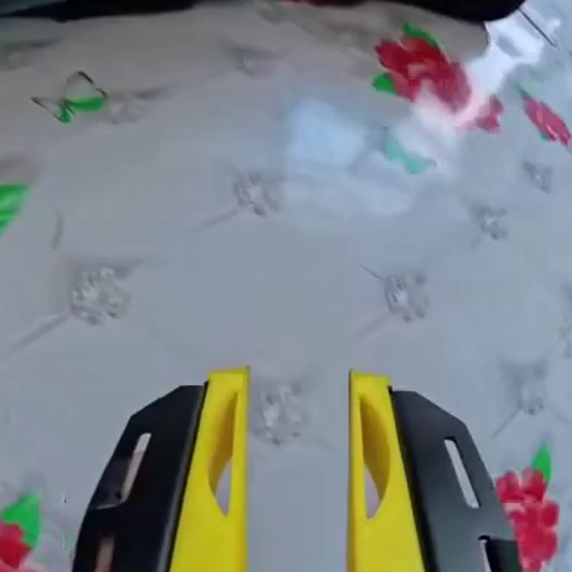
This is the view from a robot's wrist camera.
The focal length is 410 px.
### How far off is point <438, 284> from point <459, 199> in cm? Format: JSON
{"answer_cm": 8.2}

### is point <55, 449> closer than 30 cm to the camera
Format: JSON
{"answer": true}

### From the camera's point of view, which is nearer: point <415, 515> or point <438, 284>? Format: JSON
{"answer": "point <415, 515>"}

